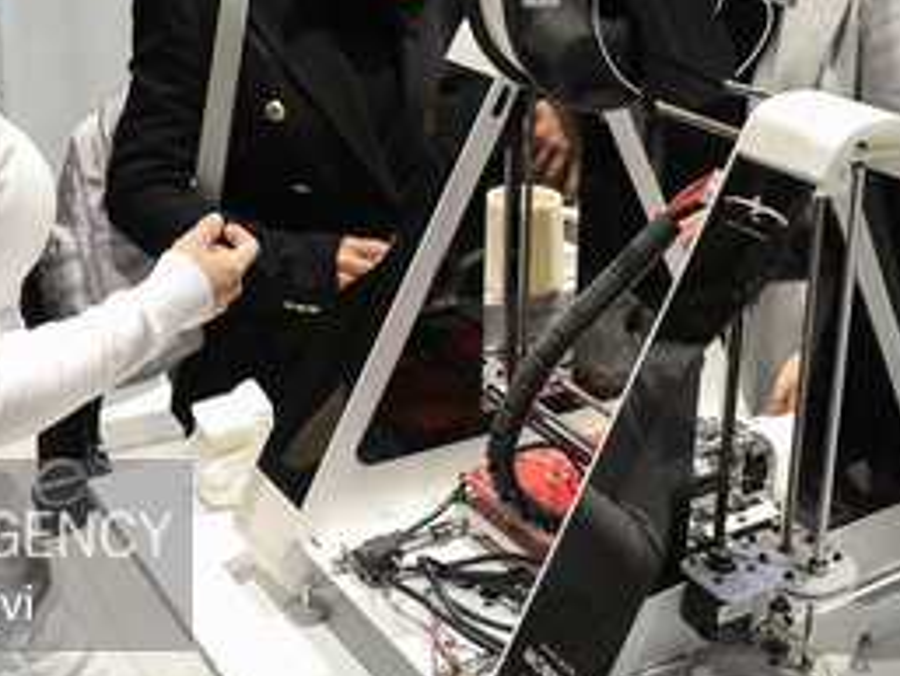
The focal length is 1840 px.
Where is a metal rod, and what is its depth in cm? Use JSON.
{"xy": [842, 352], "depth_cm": 143.4}
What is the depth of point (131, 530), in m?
1.763
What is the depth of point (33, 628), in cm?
168.5
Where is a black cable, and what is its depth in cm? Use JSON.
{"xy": [551, 359], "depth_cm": 144.2}
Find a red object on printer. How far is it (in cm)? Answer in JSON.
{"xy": [537, 485], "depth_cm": 162.0}
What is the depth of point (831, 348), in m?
1.443
